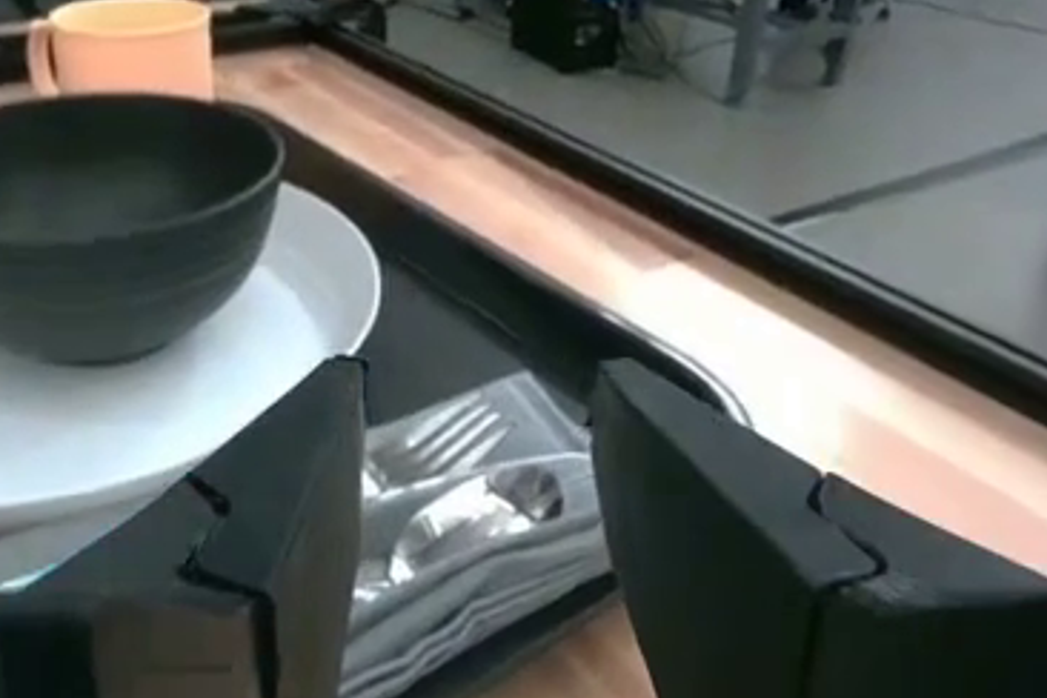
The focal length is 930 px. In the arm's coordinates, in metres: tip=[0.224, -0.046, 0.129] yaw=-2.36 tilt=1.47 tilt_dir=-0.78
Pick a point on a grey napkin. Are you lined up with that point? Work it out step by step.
Grey napkin: pixel (487, 576)
Going straight down, the gripper lands: below the picture
Error right in the picture ~ 0.007 m
Error up in the picture ~ 0.083 m
Picture right, in the arm's axes = (cos(yaw), sin(yaw)) = (cos(-2.36), sin(-2.36)) = (-0.710, -0.704)
Picture up, in the arm's axes = (-sin(yaw), cos(yaw)) = (0.704, -0.710)
Move = error right * picture right + error up * picture up = 0.007 * (-0.710, -0.704) + 0.083 * (0.704, -0.710) = (0.053, -0.064) m
Target = tip + move = (0.224, -0.046) + (0.053, -0.064) = (0.277, -0.110) m
Length of the move = sqrt(0.053**2 + (-0.064)**2) = 0.083 m
Lined up (within 0.02 m)? 0.083 >= 0.02, so no
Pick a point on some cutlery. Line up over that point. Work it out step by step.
Cutlery: pixel (467, 504)
Going straight down, the gripper lands: below the picture
Error right in the picture ~ 0.004 m
Error up in the picture ~ 0.120 m
Picture right, in the arm's axes = (cos(yaw), sin(yaw)) = (cos(-2.36), sin(-2.36)) = (-0.710, -0.704)
Picture up, in the arm's axes = (-sin(yaw), cos(yaw)) = (0.704, -0.710)
Move = error right * picture right + error up * picture up = 0.004 * (-0.710, -0.704) + 0.120 * (0.704, -0.710) = (0.082, -0.088) m
Target = tip + move = (0.224, -0.046) + (0.082, -0.088) = (0.306, -0.134) m
Length of the move = sqrt(0.082**2 + (-0.088)**2) = 0.120 m
Lined up already (within 0.02 m)? 0.120 >= 0.02, so no
